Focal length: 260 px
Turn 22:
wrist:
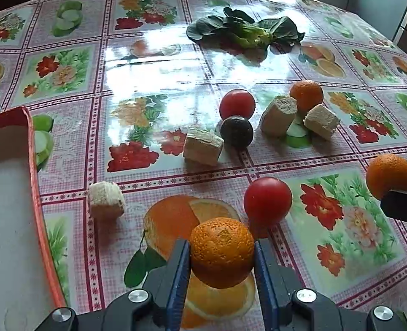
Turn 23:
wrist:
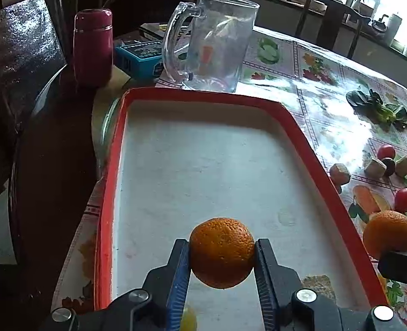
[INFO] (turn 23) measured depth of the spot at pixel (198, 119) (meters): 0.317
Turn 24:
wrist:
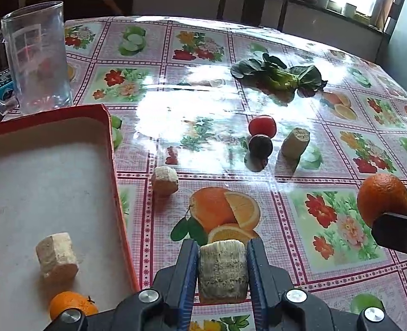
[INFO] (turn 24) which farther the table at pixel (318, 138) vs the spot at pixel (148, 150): table at pixel (318, 138)
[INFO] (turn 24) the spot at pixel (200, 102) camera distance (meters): 0.360
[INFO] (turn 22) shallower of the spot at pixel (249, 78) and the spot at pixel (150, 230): spot at pixel (150, 230)
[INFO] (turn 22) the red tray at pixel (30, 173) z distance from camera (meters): 0.145
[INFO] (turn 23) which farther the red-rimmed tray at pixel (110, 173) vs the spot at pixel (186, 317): red-rimmed tray at pixel (110, 173)
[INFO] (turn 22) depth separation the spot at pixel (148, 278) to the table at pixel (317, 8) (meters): 0.367
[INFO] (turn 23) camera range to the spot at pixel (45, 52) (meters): 0.530
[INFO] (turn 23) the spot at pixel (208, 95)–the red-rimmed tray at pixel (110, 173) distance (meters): 0.175
